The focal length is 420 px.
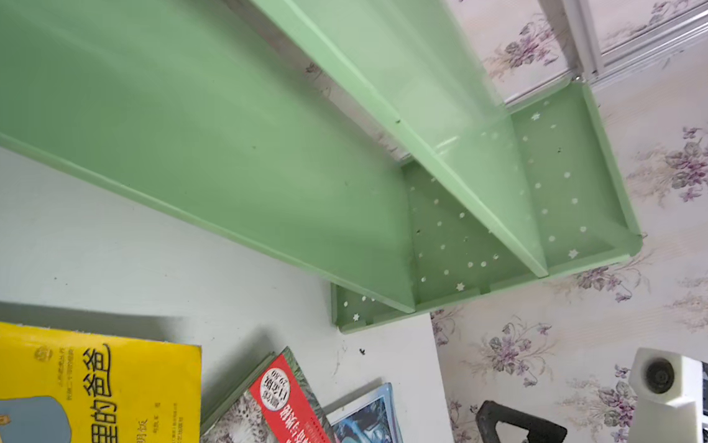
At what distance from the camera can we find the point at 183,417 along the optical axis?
1.028 ft

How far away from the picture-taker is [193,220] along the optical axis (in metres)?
0.286

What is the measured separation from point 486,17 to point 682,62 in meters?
0.354

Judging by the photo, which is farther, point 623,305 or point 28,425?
point 623,305

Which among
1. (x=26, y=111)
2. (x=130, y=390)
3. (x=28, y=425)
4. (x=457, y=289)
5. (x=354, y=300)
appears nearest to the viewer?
(x=26, y=111)

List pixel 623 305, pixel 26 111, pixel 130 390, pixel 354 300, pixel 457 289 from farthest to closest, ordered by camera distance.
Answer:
1. pixel 623 305
2. pixel 354 300
3. pixel 457 289
4. pixel 130 390
5. pixel 26 111

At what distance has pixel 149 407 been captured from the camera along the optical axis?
303 mm

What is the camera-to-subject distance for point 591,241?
15.76 inches

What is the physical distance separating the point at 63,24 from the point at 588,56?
0.722 meters

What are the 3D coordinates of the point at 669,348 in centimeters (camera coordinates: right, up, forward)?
(50.5, -19.1, 63.4)

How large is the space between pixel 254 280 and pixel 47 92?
27.1 cm

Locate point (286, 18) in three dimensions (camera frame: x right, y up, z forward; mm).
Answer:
(-24, 69, 161)

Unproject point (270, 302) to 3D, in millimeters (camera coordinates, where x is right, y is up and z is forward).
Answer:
(-95, -87, 478)

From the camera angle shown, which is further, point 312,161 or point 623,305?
point 623,305

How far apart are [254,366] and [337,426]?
0.137 metres

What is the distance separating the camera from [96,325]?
0.330m

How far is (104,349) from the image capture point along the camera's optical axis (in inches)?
11.90

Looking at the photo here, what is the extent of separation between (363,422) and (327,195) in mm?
301

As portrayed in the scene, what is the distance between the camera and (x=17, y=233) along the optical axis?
0.311 meters

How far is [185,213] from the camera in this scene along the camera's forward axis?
0.278m

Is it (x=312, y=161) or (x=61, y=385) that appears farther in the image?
(x=312, y=161)

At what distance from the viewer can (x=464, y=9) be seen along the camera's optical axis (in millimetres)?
644

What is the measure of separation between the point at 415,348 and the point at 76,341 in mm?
527
